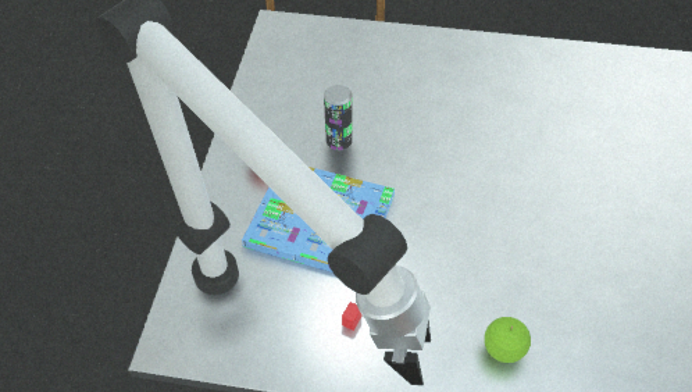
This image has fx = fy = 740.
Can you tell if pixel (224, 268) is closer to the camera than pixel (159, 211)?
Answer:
Yes.
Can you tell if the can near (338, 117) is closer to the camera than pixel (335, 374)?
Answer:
No.
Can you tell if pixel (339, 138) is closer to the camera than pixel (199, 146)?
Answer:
Yes.
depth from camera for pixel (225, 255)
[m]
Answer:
The depth is 1.28 metres.
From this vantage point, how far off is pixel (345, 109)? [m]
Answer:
It's about 1.38 metres away.
